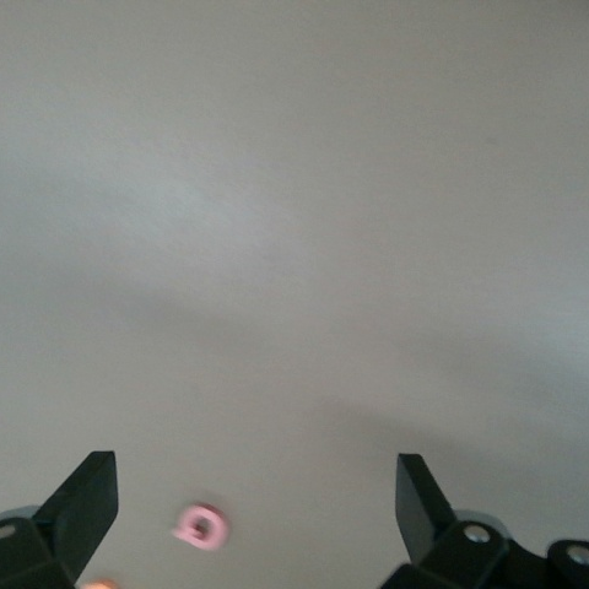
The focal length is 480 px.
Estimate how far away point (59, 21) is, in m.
0.375
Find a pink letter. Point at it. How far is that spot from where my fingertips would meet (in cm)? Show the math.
Where the fingertips would meet: pixel (256, 479), depth ≈ 16.4 cm
Pink letter: pixel (203, 529), depth ≈ 37.1 cm
Ahead = object depth − fingertip depth = 37.1 − 16.4 = 20.7 cm
Right of the fingertips ≈ -5.5 cm
Down from the fingertips ≈ 11.8 cm
Distance = √(ahead² + right² + down²) = √(20.7² + (-5.5)² + 11.8²) = 24.5 cm
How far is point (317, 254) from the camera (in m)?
0.352
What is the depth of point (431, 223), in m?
0.339
